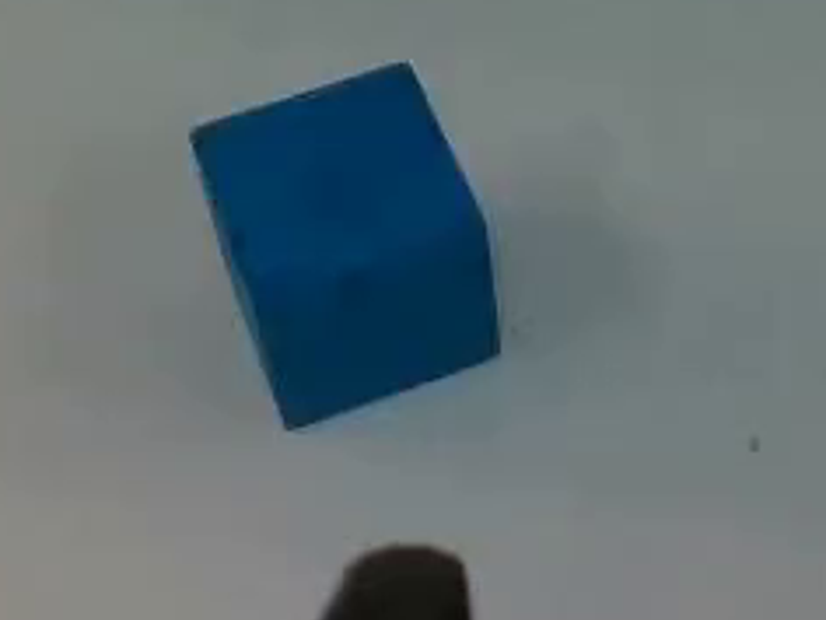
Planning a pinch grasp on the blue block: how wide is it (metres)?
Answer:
0.051
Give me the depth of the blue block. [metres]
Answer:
0.422
